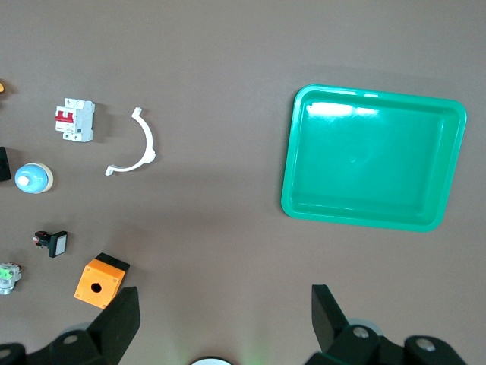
### Hey, how wide's the green tray @ <372, 155>? Report lengths in inches. Just the number.
12.9

